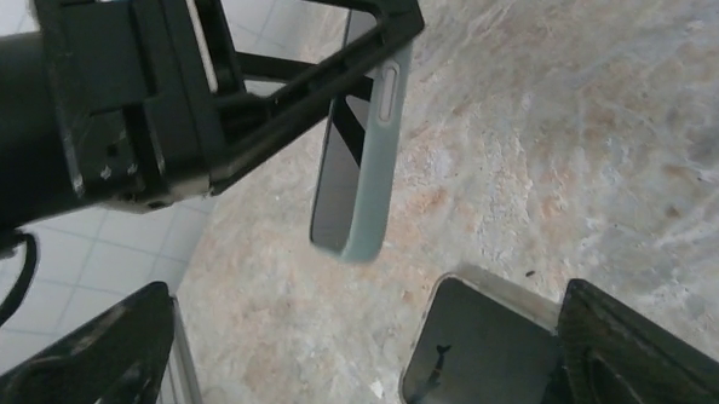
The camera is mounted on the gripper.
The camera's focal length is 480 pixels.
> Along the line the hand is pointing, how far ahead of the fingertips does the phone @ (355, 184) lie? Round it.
Roughly 0.05 m ahead of the tips.
